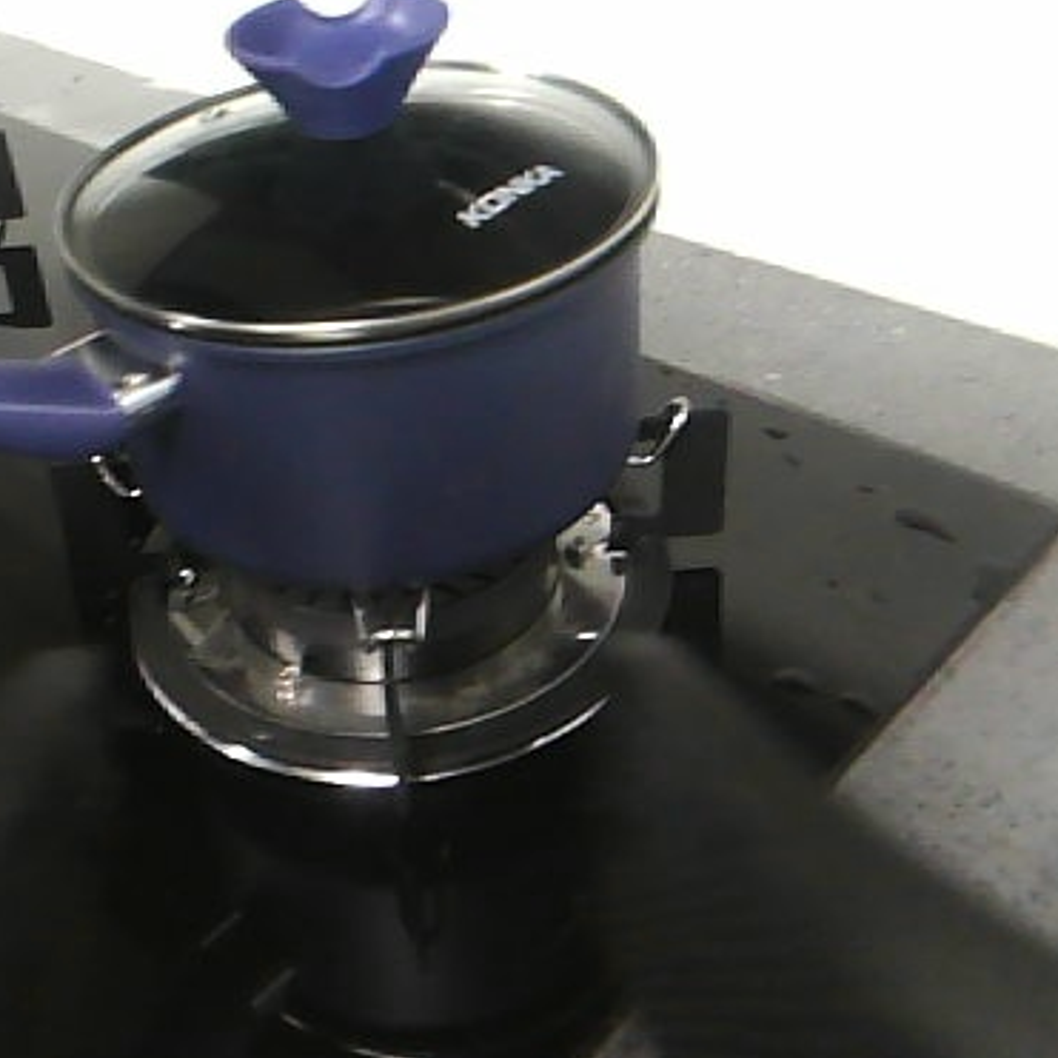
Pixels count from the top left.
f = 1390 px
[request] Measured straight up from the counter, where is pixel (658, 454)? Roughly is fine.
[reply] 0.05 meters.
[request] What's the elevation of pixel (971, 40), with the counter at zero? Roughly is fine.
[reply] 0.11 meters.
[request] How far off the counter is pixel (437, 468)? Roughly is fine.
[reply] 0.10 meters.
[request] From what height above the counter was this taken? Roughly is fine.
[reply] 0.31 meters.
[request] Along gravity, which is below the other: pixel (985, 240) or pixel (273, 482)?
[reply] Pixel (985, 240).
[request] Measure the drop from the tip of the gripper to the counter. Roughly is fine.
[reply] 0.22 meters.
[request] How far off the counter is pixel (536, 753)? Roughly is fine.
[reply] 0.00 meters.
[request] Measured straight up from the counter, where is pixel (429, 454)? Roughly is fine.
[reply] 0.11 meters.
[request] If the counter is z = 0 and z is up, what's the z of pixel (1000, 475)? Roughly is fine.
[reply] 0.00 meters.
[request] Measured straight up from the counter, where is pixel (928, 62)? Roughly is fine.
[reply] 0.10 meters.
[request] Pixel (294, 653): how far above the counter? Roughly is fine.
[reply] 0.02 meters.
